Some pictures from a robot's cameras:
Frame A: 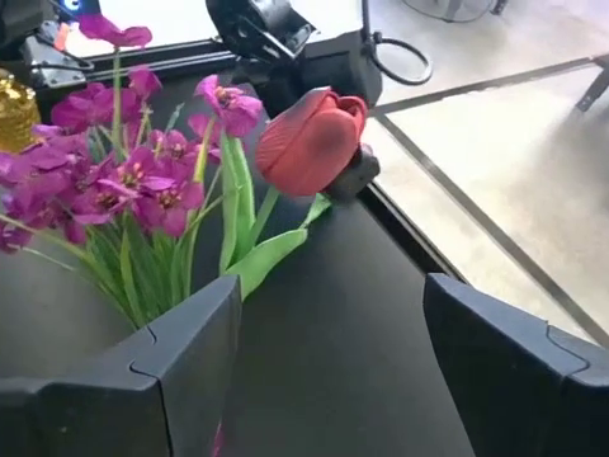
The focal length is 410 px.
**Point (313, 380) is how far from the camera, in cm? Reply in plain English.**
The depth of point (313, 380) is 42.3 centimeters.

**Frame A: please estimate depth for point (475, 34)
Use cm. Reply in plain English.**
The depth at point (475, 34) is 293.2 centimeters.

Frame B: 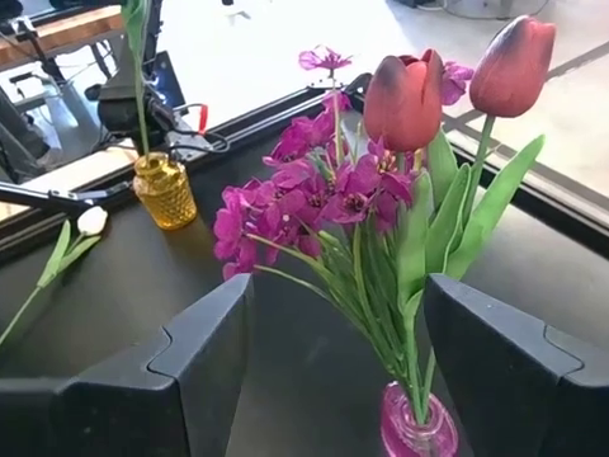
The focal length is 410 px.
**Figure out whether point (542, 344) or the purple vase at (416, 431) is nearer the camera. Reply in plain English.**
Of point (542, 344) and the purple vase at (416, 431), the one nearer the lens is point (542, 344).

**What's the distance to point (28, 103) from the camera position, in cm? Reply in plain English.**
The range from the camera to point (28, 103) is 248.7 centimeters.

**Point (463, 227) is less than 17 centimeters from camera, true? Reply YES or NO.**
NO

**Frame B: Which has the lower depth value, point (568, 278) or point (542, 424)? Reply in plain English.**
Point (568, 278) and point (542, 424) differ in depth, and the closer of them is point (542, 424).

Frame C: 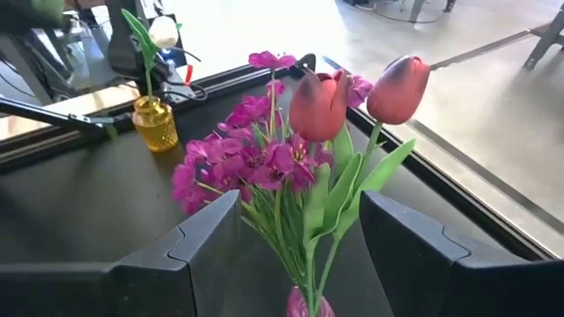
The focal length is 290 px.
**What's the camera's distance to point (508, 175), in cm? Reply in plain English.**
Point (508, 175) sits 158.8 centimeters from the camera.

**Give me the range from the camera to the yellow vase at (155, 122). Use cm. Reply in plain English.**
The distance between the lens and the yellow vase at (155, 122) is 53.3 centimeters.

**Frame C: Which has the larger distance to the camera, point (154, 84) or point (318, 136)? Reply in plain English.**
Seen from the camera, of point (154, 84) and point (318, 136) the further one is point (154, 84).

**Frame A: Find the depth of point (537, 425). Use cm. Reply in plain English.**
The distance from the camera to point (537, 425) is 6.5 centimeters.

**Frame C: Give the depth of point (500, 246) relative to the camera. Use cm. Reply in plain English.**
The depth of point (500, 246) is 43.7 centimeters.

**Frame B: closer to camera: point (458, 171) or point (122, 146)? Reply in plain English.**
From the camera's viewpoint, the closer of point (458, 171) and point (122, 146) is point (458, 171).

